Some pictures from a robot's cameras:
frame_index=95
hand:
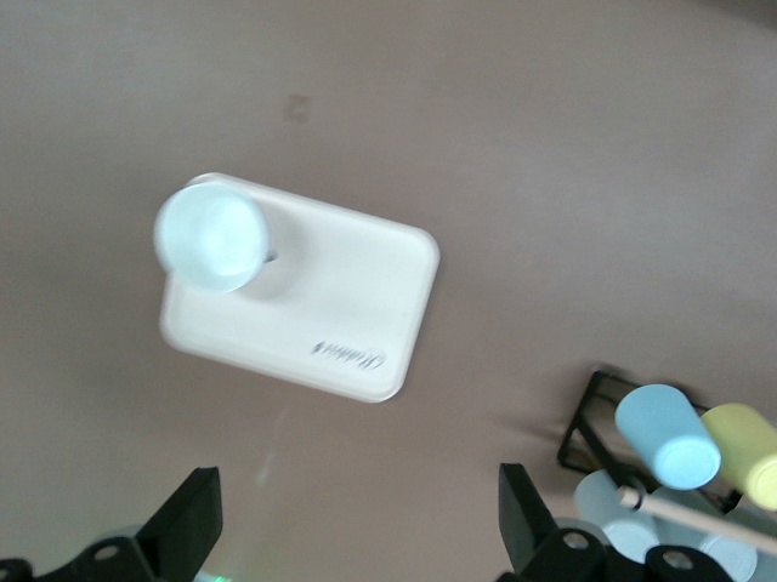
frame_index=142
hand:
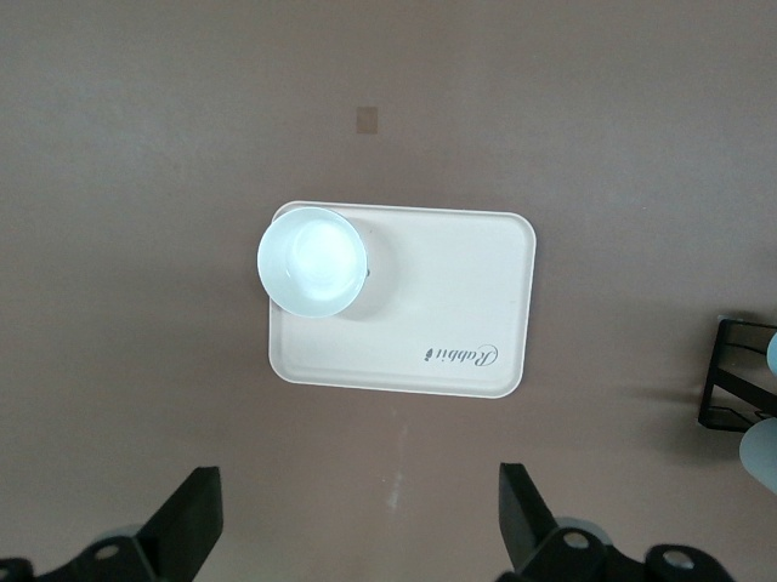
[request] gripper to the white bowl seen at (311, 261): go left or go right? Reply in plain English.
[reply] From what I can see, left.
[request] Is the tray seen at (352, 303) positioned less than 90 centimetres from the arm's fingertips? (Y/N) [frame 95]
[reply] Y
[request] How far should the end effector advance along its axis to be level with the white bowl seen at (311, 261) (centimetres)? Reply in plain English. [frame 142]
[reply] 38.6 centimetres in the pointing direction.
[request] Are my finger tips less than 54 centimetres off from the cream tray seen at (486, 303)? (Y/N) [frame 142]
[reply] Y
